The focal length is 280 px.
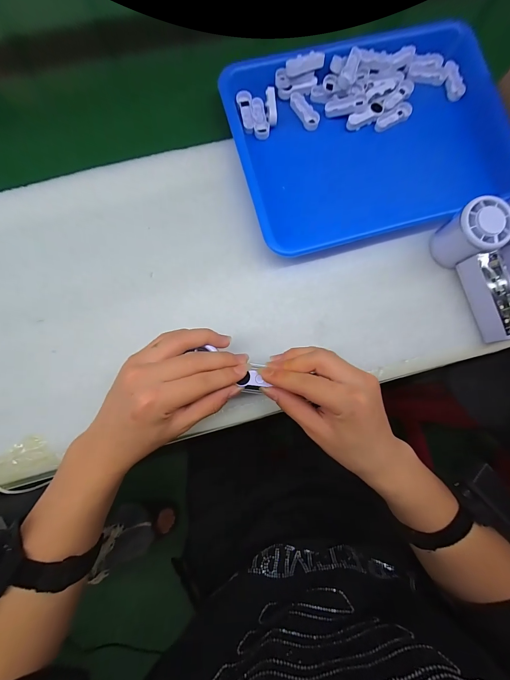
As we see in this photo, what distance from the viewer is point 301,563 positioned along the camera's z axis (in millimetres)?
307

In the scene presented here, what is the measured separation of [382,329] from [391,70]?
13.51 inches

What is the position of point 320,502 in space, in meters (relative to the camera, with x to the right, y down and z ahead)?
(0.102, 0.251, 0.402)

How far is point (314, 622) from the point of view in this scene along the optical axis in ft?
0.785

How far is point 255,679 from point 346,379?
251 mm

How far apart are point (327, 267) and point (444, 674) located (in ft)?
1.223

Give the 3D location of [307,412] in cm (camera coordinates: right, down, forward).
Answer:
(4.9, 6.7, 24.7)

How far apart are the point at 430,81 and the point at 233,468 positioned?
0.620m

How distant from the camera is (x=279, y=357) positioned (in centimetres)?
27.9

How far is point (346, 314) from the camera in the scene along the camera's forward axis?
1.120 ft

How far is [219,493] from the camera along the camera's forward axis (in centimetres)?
43.1

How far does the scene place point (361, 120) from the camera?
381mm

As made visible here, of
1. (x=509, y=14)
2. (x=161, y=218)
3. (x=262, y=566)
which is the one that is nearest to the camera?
(x=262, y=566)

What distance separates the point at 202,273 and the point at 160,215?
0.304ft

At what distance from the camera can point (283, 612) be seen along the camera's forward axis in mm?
255

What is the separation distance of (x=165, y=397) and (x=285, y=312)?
0.178 metres

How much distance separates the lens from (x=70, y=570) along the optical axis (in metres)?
0.229

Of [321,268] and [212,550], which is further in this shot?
[212,550]

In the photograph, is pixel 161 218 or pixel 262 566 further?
pixel 161 218

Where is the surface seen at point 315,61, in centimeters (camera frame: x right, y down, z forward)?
(7.6, -33.7, 37.2)

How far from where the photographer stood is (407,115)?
387 mm

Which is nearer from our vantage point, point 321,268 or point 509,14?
point 321,268

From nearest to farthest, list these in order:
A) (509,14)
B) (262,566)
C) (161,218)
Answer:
(262,566), (161,218), (509,14)
